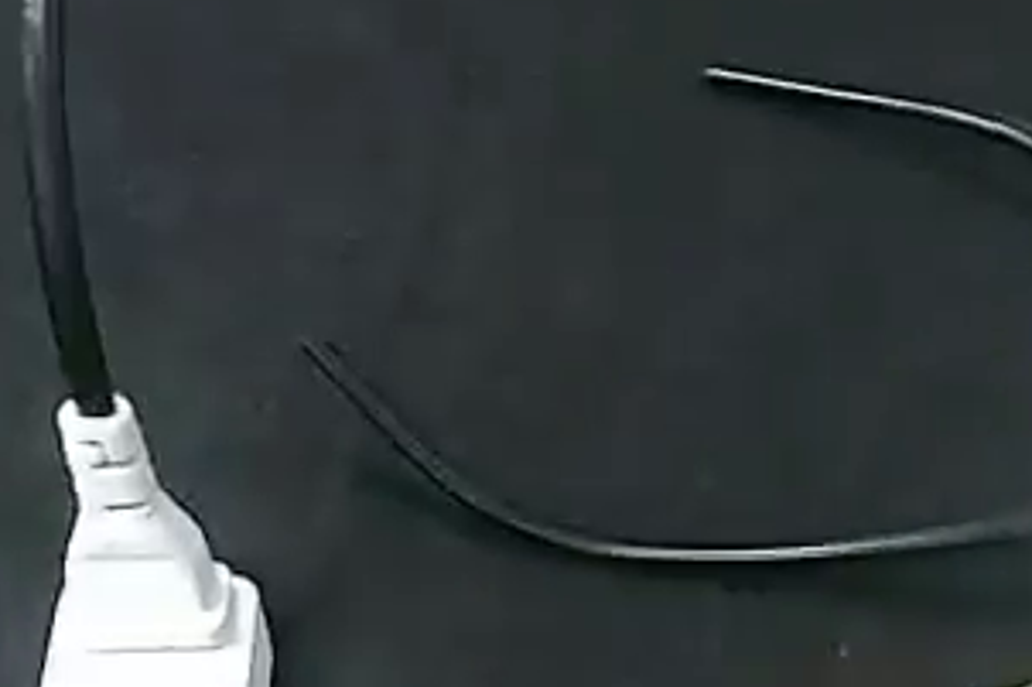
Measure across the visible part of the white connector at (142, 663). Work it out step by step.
True size ≈ 3.1 cm
Opposite edges: (48, 654), (269, 676)
Size in the image = sqrt((269 - 48)^2 + (676 - 654)^2) = 222 px
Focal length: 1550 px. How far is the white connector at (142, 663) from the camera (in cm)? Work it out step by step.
Distance from the camera = focal length * true size / size in the image = 1550 * 3.1 / 222 = 21.6 cm
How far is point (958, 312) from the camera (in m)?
0.269
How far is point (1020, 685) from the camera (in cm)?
22.8
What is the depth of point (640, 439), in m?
0.257
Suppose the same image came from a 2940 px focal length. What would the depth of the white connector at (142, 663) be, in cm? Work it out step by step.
Distance from the camera = focal length * true size / size in the image = 2940 * 3.1 / 222 = 41.1 cm
